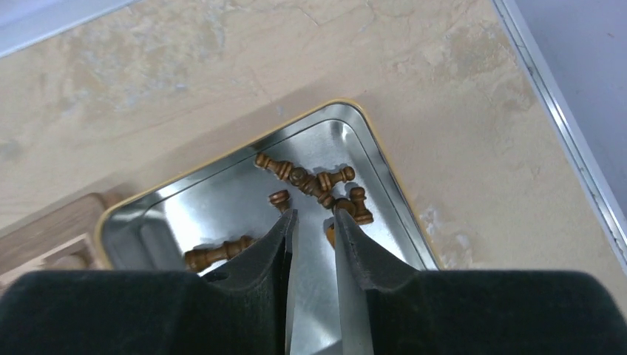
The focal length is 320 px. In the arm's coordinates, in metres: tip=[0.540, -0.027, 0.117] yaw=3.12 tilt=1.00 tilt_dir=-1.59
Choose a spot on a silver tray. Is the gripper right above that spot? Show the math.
Silver tray: pixel (210, 207)
Where the gripper would land: (316, 215)
Offset right in the picture: about -0.081 m
Offset up in the picture: about 0.006 m
Picture right, in the arm's axes = (cos(yaw), sin(yaw)) = (cos(3.12), sin(3.12)) = (-1.000, 0.022)
Picture up, in the arm's axes = (-sin(yaw), cos(yaw)) = (-0.022, -1.000)
Move = offset right * picture right + offset up * picture up = -0.081 * (-1.000, 0.022) + 0.006 * (-0.022, -1.000) = (0.081, -0.008) m
Goal = tip + move = (0.540, -0.027) + (0.081, -0.008) = (0.621, -0.035) m
Distance to move = sqrt(0.081^2 + (-0.008)^2) = 0.081 m
Lined up (within 0.02 m)? 0.081 >= 0.02, so no
